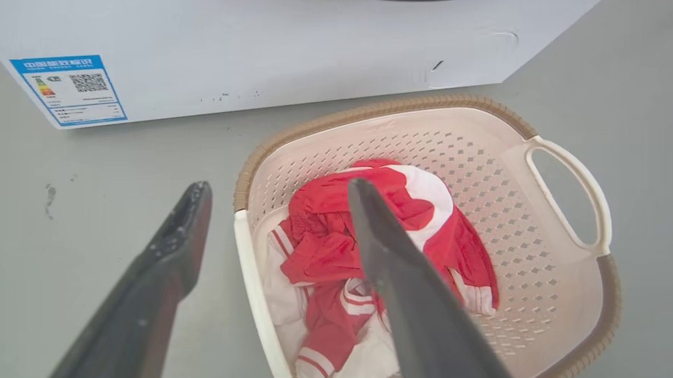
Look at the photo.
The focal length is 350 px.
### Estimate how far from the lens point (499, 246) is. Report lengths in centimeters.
40.9

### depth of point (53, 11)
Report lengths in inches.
8.5

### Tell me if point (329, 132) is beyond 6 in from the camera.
yes

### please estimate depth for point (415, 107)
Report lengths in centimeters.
32.7

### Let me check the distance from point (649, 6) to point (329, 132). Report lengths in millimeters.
822

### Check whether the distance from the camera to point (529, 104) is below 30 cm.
no

